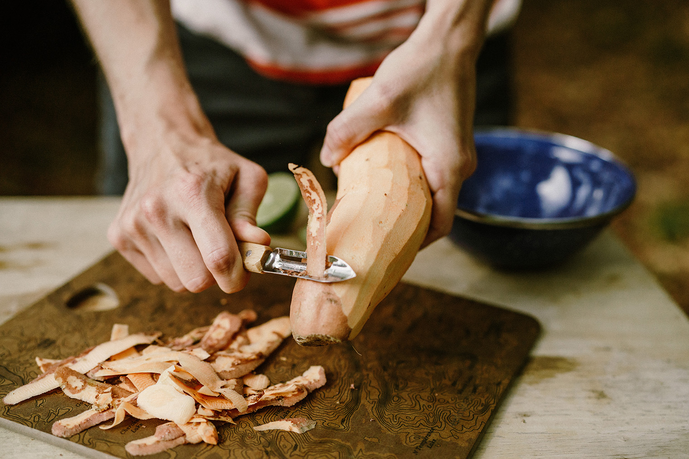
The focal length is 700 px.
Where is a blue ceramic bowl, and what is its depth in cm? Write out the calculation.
Position in the image: (536, 197)
Opposite edges: (454, 222), (630, 172)
Size in the image = √((630 - 454)² + (222 - 172)²) = 183 px
Real size ≈ 15.0 cm
Distance = focal length · real size / size in the image = 700 · 15.0 / 183 = 57.4 cm
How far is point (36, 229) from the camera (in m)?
0.58
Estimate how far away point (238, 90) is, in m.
0.65
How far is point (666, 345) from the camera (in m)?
0.48
